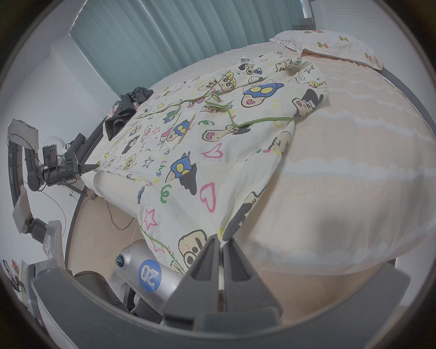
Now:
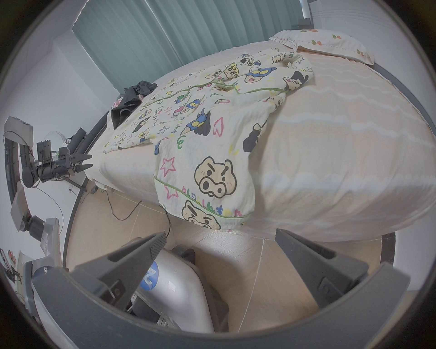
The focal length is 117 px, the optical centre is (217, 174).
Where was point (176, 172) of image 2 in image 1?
[160, 227]
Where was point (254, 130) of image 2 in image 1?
[249, 198]
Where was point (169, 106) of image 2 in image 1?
[158, 126]
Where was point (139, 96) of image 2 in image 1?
[134, 104]
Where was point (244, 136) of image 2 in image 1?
[235, 206]
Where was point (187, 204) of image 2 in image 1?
[173, 263]
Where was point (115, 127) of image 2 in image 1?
[110, 139]
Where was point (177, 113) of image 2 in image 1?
[164, 139]
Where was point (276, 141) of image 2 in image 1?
[277, 208]
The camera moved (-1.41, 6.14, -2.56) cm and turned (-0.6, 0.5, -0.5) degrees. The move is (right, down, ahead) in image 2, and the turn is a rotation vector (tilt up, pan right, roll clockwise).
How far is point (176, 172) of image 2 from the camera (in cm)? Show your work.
Same point in image 1: (160, 227)
Lens distortion: too large to triangulate
Depth by eye ≈ 13.7 cm
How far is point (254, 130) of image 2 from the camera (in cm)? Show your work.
Same point in image 1: (249, 198)
Lens distortion: small
Without the rotation = (249, 198) rotated by (0.6, -0.5, 0.5) degrees = (248, 197)
Parallax in y = 197 − 130 = 67 px
Pixels from centre = 197 − 174 = 23 px
Depth = (focal length × move down − pixels from centre × move ahead) / parallax = (117 × 6.14 − 23 × (-2.56)) / 67 = (718.38 − (-58.88)) / 67 = 777.26 / 67 = 11.6 cm
